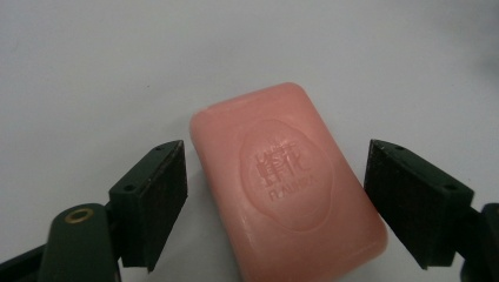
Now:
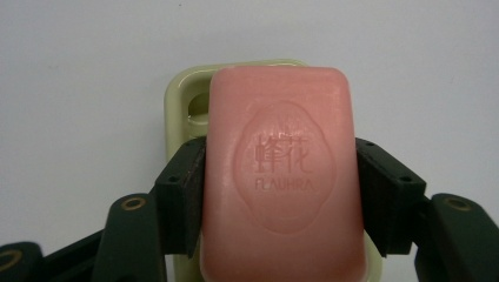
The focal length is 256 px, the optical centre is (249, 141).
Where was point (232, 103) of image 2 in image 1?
moved
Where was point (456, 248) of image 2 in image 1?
on the gripper
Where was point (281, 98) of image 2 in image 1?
moved
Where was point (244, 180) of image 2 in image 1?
moved
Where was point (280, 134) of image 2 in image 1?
moved
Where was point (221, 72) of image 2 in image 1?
moved
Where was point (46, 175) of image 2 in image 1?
out of view
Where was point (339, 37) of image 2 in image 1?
out of view
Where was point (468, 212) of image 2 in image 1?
on the gripper
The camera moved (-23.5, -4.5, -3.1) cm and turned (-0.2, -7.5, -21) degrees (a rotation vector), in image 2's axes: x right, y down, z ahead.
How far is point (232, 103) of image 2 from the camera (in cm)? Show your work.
Same point in image 1: it moved, so can't triangulate
Estimated depth ≈ 8.4 cm
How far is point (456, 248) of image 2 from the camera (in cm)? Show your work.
Same point in image 1: it moves with the camera, so can't triangulate
Estimated depth ≈ 5.2 cm
